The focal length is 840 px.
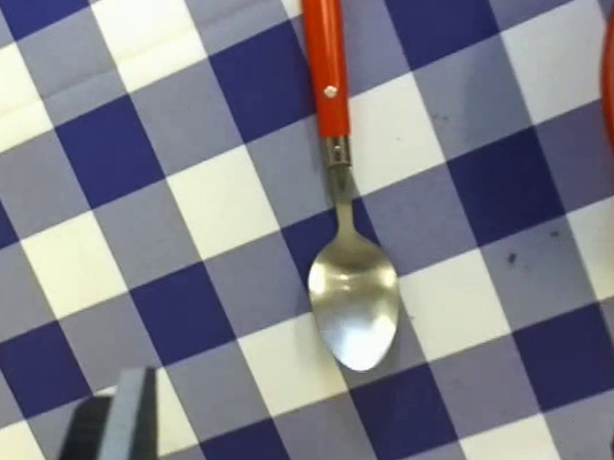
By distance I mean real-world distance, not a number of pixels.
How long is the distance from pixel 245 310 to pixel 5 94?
0.156 meters

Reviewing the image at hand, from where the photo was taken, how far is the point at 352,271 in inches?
15.67

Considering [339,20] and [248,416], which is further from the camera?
[248,416]

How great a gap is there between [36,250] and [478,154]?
0.712ft

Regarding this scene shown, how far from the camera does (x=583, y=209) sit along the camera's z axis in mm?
394

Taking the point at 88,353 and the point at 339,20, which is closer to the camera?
the point at 339,20

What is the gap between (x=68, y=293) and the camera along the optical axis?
1.360 feet

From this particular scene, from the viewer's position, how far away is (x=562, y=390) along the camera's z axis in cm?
40.7

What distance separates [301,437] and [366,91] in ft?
0.563

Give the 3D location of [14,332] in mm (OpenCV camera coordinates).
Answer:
(-151, 52, 419)

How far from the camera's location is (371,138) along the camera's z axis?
1.298ft

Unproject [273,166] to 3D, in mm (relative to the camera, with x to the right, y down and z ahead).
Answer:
(-16, -29, 400)

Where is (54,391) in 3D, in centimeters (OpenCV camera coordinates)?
(-13.1, 8.4, 42.3)

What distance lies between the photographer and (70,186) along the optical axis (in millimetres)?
406

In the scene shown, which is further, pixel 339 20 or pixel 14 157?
pixel 14 157

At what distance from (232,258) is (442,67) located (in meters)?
0.130

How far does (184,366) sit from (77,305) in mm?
62

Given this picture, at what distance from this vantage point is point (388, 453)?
417 millimetres

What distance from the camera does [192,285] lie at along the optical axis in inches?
16.17

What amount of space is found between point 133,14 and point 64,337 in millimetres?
162

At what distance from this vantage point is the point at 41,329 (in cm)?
41.8
